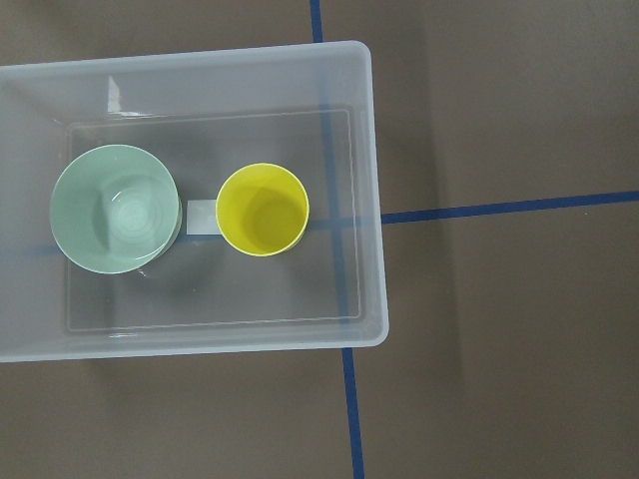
If I'm looking through this camera, how far away is the spot at x=310, y=255 (inches)? Answer in a sentence. -> The spot at x=310, y=255 sits about 18.1 inches away.
Give me the depth of the spot at x=541, y=258. Report lengths in inches. Answer in a sentence. -> The camera is 17.6 inches from the spot at x=541, y=258.
Now find how far the spot at x=593, y=261 is from the spot at x=445, y=276. Report lengths in inches. Tell me briefly. -> Roughly 5.6 inches.
How far off is the spot at x=516, y=221 from whoever took this picture (inches)? Answer in a sentence. -> I'd say 17.8 inches.
how far between the spot at x=541, y=258 and the spot at x=436, y=449
Report lengths in inches. Tell me briefly. -> Best guess: 8.1 inches.
Please report the distance between the lens and the spot at x=603, y=417. Report lengths in inches. Tell me briefly. -> 16.8 inches, roughly.
